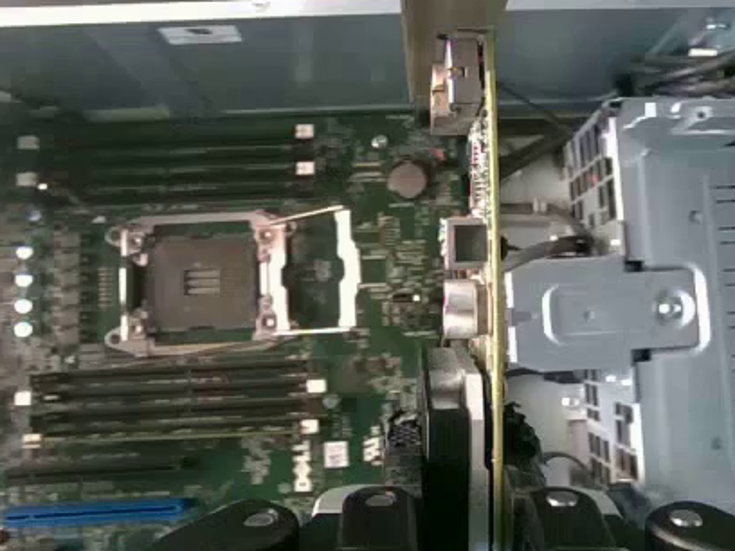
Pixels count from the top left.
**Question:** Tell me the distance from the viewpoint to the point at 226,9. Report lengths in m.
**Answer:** 0.256

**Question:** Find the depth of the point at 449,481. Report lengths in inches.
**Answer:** 5.1

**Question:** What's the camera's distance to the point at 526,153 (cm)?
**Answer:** 38.3

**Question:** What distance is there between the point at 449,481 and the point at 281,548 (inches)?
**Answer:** 1.6

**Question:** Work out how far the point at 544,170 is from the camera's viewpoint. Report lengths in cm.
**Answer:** 38.3

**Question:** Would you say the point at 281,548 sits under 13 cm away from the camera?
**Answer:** yes

